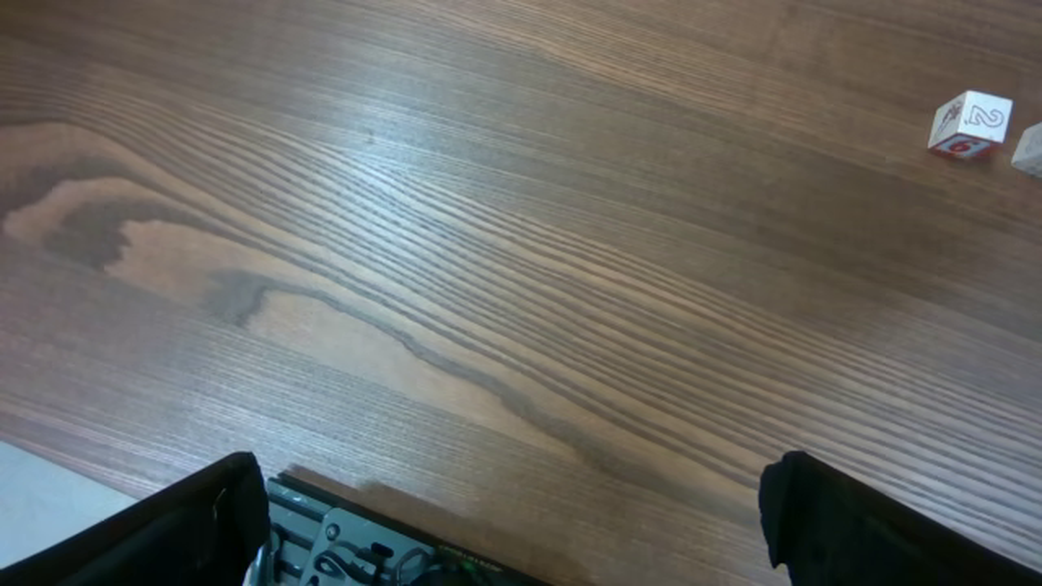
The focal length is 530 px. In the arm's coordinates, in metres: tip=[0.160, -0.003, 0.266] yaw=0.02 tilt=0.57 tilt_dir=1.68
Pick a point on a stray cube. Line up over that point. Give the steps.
Stray cube: at (971, 121)
Going straight down, the gripper lands at: (545, 387)
Error right in the picture ≈ 0.281 m
Error up in the picture ≈ 0.177 m
Picture right, in the arm's axes = (cos(yaw), sin(yaw)) = (cos(0.02), sin(0.02)) = (1.000, 0.020)
Picture up, in the arm's axes = (-sin(yaw), cos(yaw)) = (-0.020, 1.000)
Move = error right × picture right + error up × picture up = 0.281 × (1.000, 0.020) + 0.177 × (-0.020, 1.000) = (0.277, 0.183) m
Target = tip + move = (0.160, -0.003) + (0.277, 0.183) = (0.437, 0.180) m
Distance to move = √(0.277² + 0.183²) = 0.332 m
Lined up to begin with (within 0.02 m)? 0.332 ≥ 0.02, so no
